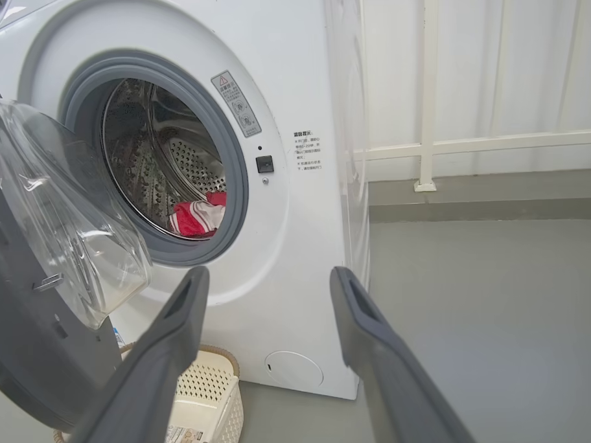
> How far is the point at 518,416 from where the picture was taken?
Estimated at 49.8 centimeters.
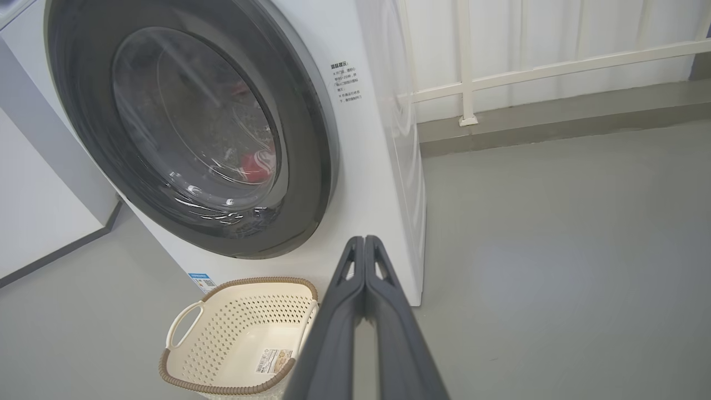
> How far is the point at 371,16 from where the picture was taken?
Estimated at 30.7 centimeters.
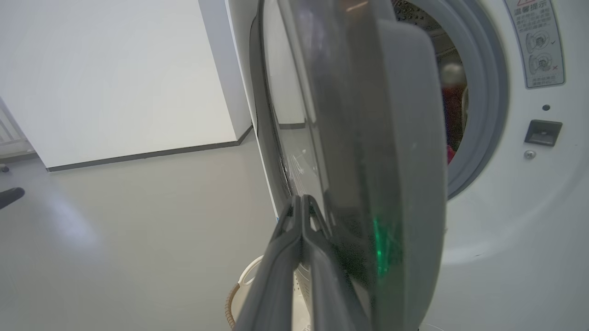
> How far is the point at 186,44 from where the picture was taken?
Estimated at 130.9 centimeters.
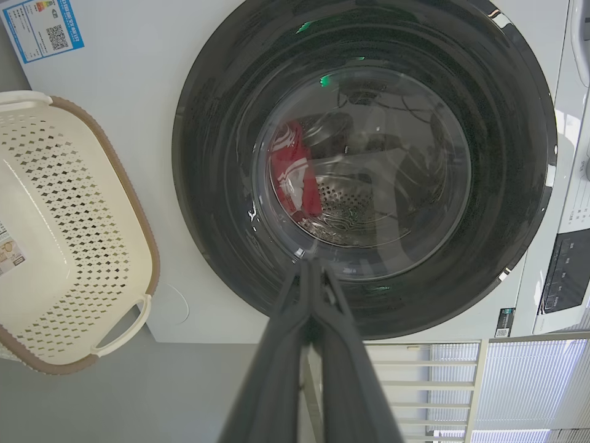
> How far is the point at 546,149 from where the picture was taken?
Estimated at 28.4 centimeters.
